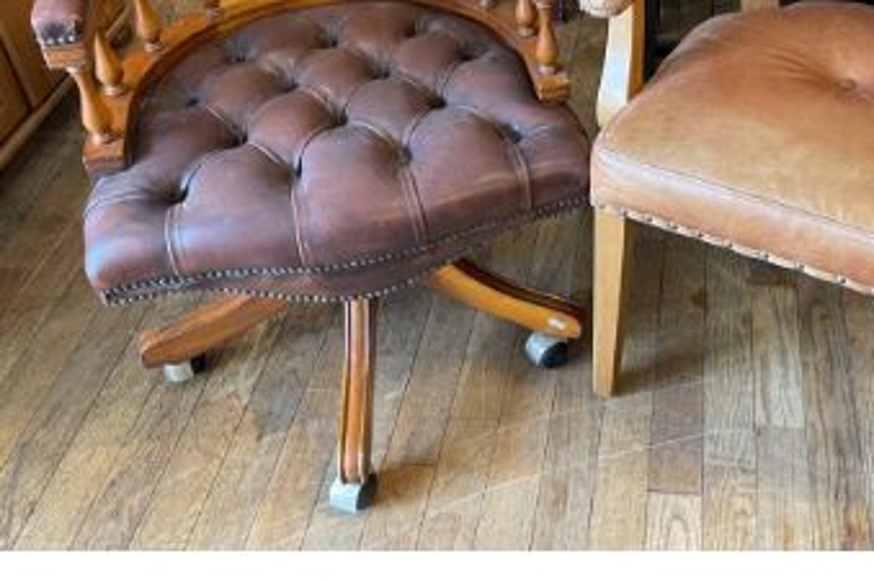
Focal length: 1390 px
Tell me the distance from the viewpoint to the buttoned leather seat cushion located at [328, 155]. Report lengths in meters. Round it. 1.5
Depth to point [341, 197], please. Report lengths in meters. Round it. 1.4
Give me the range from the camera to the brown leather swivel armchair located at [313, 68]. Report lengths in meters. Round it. 1.6
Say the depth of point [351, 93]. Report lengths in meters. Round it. 1.5
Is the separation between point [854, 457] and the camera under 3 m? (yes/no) Yes
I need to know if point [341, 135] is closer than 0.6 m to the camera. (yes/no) No
